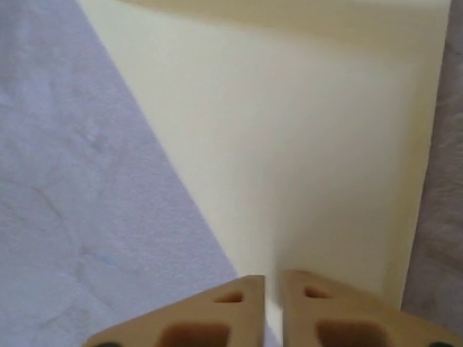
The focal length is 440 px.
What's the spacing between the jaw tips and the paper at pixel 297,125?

36mm

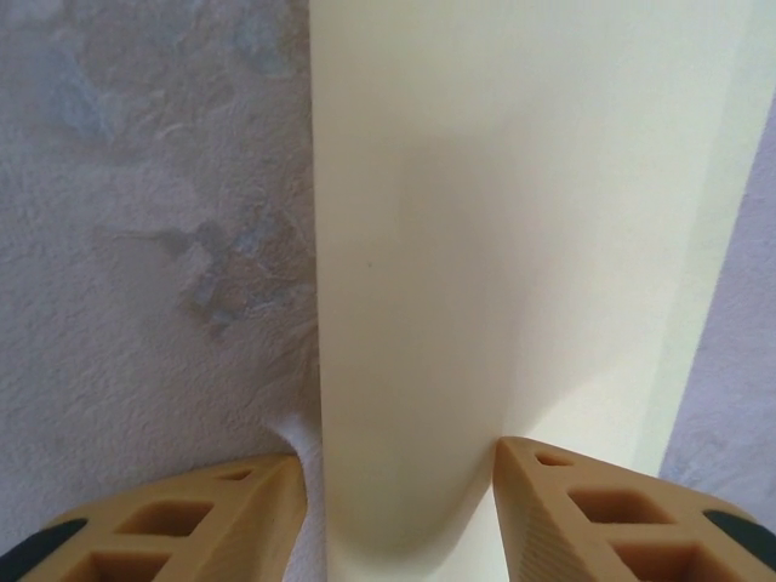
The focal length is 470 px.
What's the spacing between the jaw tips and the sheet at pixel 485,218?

54mm

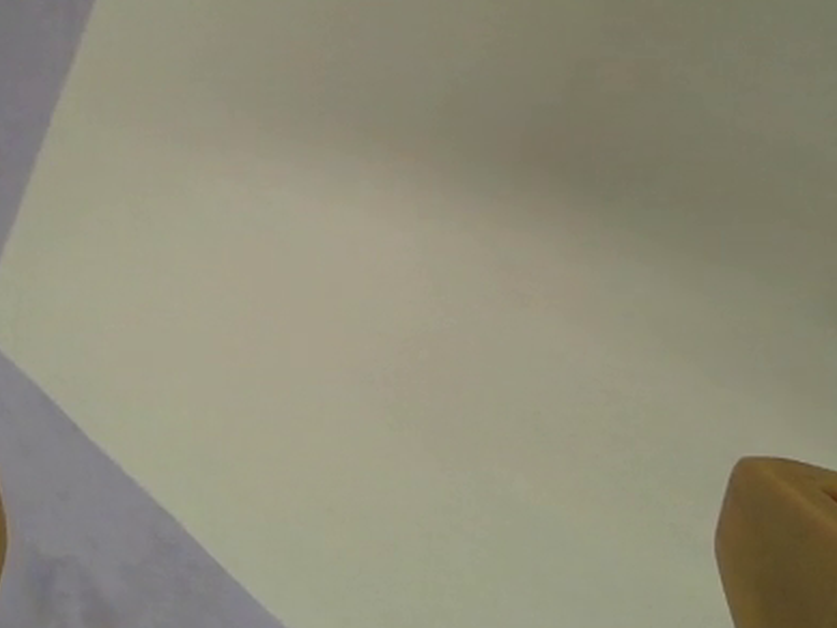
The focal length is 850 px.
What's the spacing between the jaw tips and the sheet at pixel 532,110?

72mm

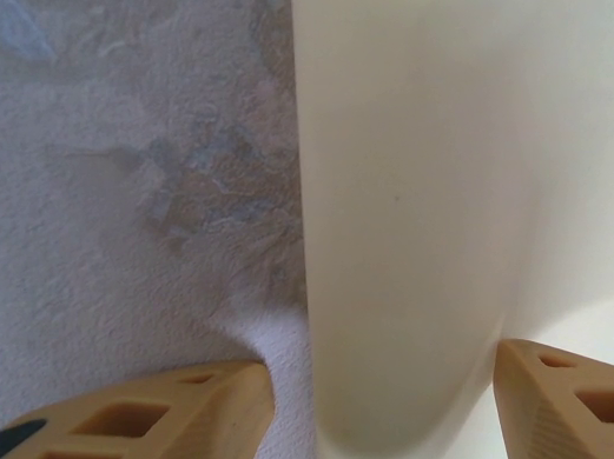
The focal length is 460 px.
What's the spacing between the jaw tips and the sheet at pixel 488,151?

54mm

